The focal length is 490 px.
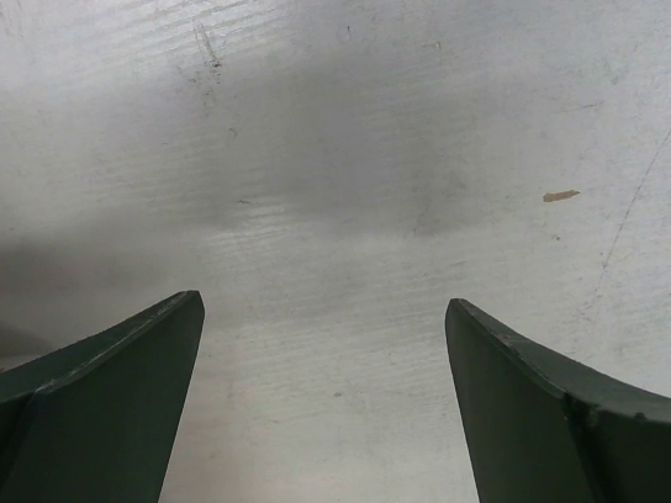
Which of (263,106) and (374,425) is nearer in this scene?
(263,106)

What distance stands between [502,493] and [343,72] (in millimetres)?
119

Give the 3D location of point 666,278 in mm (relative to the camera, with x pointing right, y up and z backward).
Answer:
(131, -10, -189)

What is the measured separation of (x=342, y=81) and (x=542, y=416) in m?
0.11

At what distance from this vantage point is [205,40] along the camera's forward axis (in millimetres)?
142

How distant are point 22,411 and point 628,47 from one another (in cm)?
17.5

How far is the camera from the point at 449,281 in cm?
18.8

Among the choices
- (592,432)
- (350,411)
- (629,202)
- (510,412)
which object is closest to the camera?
(592,432)

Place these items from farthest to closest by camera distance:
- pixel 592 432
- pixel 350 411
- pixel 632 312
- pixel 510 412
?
pixel 350 411
pixel 632 312
pixel 510 412
pixel 592 432

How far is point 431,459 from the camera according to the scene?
242 mm

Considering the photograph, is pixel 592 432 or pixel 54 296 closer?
pixel 592 432

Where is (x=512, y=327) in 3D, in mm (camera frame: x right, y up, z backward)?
(73, -31, -200)

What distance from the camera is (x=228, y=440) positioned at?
23.2 centimetres

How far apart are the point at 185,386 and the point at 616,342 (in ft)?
0.58

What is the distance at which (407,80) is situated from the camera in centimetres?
14.9

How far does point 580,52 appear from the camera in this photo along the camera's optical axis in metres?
0.14

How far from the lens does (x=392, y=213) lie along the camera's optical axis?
0.17 meters

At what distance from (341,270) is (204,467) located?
0.14 meters

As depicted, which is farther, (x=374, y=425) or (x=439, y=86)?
(x=374, y=425)

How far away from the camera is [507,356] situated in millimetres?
96

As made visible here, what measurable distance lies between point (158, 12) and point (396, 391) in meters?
0.17

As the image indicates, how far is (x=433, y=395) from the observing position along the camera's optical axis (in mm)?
219

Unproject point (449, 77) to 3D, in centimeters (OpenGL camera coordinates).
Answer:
(3.5, 5.4, -14.8)
